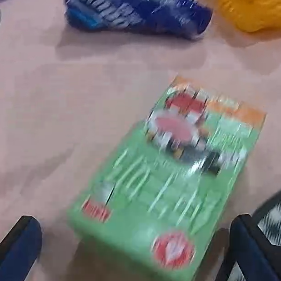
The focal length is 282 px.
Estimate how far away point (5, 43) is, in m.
0.20
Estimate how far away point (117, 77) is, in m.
0.18
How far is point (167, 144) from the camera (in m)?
0.11
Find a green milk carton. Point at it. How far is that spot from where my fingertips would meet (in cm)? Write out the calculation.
Where the fingertips would meet: pixel (132, 217), depth ≈ 13.1 cm
Green milk carton: pixel (169, 181), depth ≈ 10.1 cm
Forward = object depth - fingertip depth = 10.1 - 13.1 = -3.0 cm
Right of the fingertips ≈ 1.4 cm
Down from the fingertips ≈ -2.1 cm
Straight-line distance = √(forward² + right² + down²) = √((-3.0)² + 1.4² + (-2.1)²) = 3.9 cm
